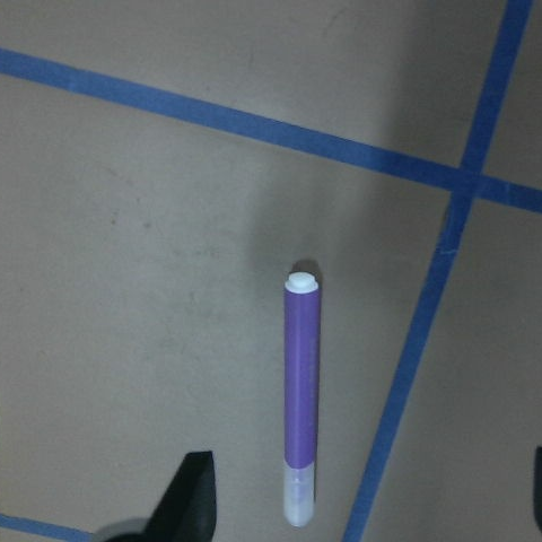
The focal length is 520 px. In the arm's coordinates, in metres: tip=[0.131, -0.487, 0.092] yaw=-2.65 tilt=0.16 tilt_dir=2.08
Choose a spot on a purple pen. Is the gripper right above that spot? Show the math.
Purple pen: pixel (300, 287)
Going straight down, the gripper lands at: (356, 338)
Offset right in the picture ≈ -0.025 m
Offset up in the picture ≈ 0.029 m
Picture right, in the arm's axes = (cos(yaw), sin(yaw)) = (cos(-2.65), sin(-2.65)) = (-0.882, -0.472)
Picture up, in the arm's axes = (-sin(yaw), cos(yaw)) = (0.472, -0.882)
Move = offset right × picture right + offset up × picture up = -0.025 × (-0.882, -0.472) + 0.029 × (0.472, -0.882) = (0.036, -0.014) m
Target = tip + move = (0.131, -0.487) + (0.036, -0.014) = (0.167, -0.501) m
Distance to move = √(0.036² + (-0.014)²) = 0.039 m
Lined up (within 0.02 m)? 0.039 ≥ 0.02, so no
